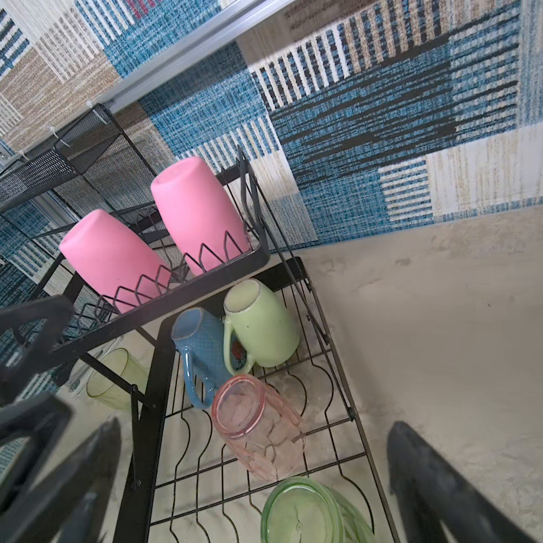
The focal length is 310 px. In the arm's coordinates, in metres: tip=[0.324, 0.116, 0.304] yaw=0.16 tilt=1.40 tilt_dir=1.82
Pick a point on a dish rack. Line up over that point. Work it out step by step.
Dish rack: at (193, 497)
Where the gripper would land: below the image
Gap right in the image ~ -0.226 m
Gap up in the image ~ 0.098 m
Image right, in the arm's axes = (cos(yaw), sin(yaw)) = (cos(0.16), sin(0.16)) = (0.987, 0.159)
Image up, in the arm's axes = (-sin(yaw), cos(yaw)) = (-0.159, 0.987)
Move = gap right * image right + gap up * image up = -0.226 * (0.987, 0.159) + 0.098 * (-0.159, 0.987) = (-0.239, 0.061) m
Goal = tip + move = (0.324, 0.116) + (-0.239, 0.061) = (0.085, 0.177) m
Distance to move = sqrt((-0.239)**2 + 0.061**2) = 0.247 m
Lined up to begin with (within 0.02 m)? 0.247 >= 0.02, so no
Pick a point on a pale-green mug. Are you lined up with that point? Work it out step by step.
Pale-green mug: at (260, 322)
Where the gripper would land: below the image
Gap right in the image ~ -0.083 m
Gap up in the image ~ 0.234 m
Image right, in the arm's axes = (cos(yaw), sin(yaw)) = (cos(0.16), sin(0.16)) = (0.987, 0.159)
Image up, in the arm's axes = (-sin(yaw), cos(yaw)) = (-0.159, 0.987)
Move = gap right * image right + gap up * image up = -0.083 * (0.987, 0.159) + 0.234 * (-0.159, 0.987) = (-0.119, 0.218) m
Goal = tip + move = (0.324, 0.116) + (-0.119, 0.218) = (0.205, 0.334) m
Distance to move = sqrt((-0.119)**2 + 0.218**2) = 0.248 m
Lined up (within 0.02 m)? 0.248 >= 0.02, so no
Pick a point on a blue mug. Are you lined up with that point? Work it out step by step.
Blue mug: at (196, 331)
Where the gripper would land: below the image
Gap right in the image ~ -0.166 m
Gap up in the image ~ 0.234 m
Image right, in the arm's axes = (cos(yaw), sin(yaw)) = (cos(0.16), sin(0.16)) = (0.987, 0.159)
Image up, in the arm's axes = (-sin(yaw), cos(yaw)) = (-0.159, 0.987)
Move = gap right * image right + gap up * image up = -0.166 * (0.987, 0.159) + 0.234 * (-0.159, 0.987) = (-0.201, 0.205) m
Goal = tip + move = (0.324, 0.116) + (-0.201, 0.205) = (0.123, 0.321) m
Distance to move = sqrt((-0.201)**2 + 0.205**2) = 0.287 m
Lined up (within 0.02 m)? 0.287 >= 0.02, so no
